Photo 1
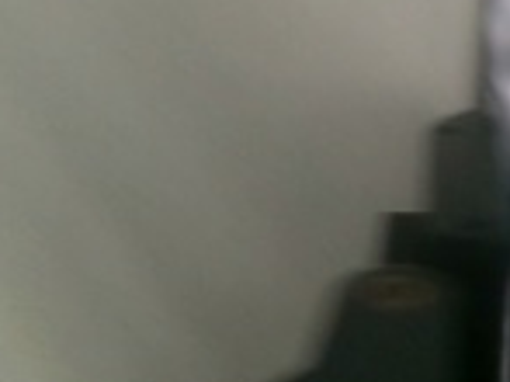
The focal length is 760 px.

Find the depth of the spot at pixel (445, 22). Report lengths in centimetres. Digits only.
13
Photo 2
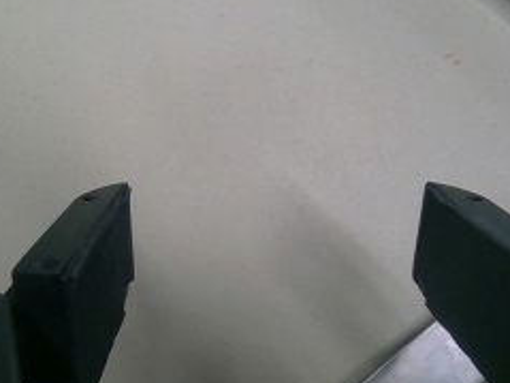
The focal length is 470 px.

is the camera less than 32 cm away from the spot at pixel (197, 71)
yes
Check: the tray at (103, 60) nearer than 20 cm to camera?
yes
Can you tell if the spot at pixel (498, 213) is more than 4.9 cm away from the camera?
yes
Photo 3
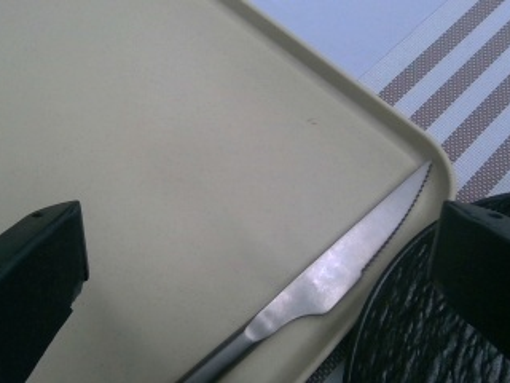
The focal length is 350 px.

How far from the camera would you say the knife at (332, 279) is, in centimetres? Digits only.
17
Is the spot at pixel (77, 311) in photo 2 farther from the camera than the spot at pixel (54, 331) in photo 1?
no
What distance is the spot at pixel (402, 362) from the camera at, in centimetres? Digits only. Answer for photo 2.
14
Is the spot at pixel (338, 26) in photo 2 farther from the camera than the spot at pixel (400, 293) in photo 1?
yes
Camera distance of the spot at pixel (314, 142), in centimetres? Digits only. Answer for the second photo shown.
15
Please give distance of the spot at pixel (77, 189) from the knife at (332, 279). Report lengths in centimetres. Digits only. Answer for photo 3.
14
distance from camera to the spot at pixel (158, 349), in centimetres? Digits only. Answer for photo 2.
14
